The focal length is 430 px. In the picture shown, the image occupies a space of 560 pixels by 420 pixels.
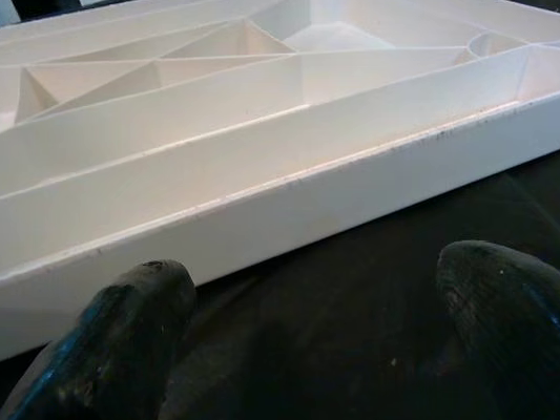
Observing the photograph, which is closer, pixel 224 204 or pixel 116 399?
pixel 116 399

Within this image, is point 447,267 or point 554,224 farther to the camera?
point 554,224

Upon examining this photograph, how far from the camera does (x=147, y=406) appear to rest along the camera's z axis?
6.9 centimetres

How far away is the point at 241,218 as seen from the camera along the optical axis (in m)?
0.126

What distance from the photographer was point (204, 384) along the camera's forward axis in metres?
0.121

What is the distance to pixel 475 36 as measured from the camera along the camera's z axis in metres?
0.236

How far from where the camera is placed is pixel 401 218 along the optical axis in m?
0.169

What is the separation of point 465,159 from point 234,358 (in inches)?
4.31

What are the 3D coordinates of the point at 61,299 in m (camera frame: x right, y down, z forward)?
(-0.060, 0.025, 0.116)

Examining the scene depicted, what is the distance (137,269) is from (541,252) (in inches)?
5.41

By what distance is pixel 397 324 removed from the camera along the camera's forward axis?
13.3 centimetres

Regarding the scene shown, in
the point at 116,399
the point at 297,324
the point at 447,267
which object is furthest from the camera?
the point at 297,324

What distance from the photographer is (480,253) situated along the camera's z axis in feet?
0.290

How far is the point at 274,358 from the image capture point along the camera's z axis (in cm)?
12.7

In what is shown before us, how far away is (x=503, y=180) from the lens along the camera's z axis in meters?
0.180

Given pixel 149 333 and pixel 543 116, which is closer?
pixel 149 333

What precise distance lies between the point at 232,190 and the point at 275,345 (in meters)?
0.051

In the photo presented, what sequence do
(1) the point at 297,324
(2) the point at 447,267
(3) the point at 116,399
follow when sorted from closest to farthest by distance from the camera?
1. (3) the point at 116,399
2. (2) the point at 447,267
3. (1) the point at 297,324

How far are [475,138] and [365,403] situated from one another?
100 mm

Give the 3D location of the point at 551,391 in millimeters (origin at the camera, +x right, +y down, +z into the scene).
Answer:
(41, 27, 63)

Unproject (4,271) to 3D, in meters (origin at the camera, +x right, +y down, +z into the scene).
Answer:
(-0.082, 0.018, 0.124)

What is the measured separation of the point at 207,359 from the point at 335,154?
8.0 cm
